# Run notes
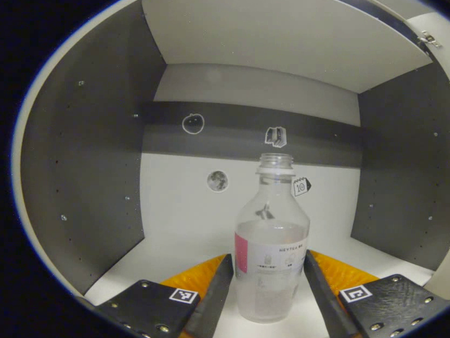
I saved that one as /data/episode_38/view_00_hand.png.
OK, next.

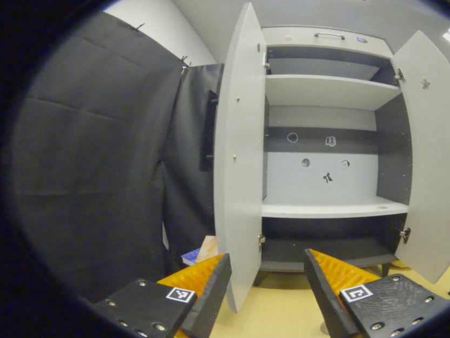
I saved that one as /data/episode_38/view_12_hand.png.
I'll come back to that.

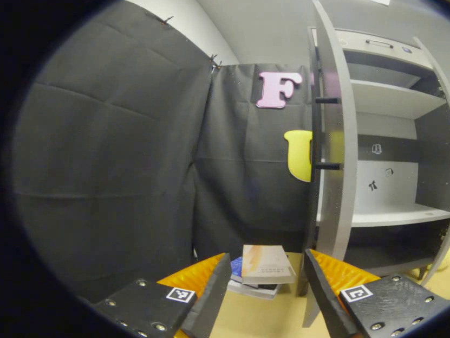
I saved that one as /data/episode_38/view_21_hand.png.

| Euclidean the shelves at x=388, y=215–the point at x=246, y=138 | 82.7cm |
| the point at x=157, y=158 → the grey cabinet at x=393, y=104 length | 106.5cm |
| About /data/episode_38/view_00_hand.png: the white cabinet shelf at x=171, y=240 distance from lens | 33.3cm |
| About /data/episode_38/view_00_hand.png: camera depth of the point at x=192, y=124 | 33.4cm |
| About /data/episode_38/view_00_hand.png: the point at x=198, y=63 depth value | 33.4cm |
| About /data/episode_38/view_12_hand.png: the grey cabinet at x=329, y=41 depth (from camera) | 37.3cm |
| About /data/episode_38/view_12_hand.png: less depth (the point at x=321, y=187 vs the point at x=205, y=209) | the point at x=321, y=187 |
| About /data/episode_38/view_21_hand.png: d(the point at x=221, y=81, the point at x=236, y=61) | 187.6cm |
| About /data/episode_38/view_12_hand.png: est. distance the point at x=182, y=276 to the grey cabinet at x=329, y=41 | 76.9cm |
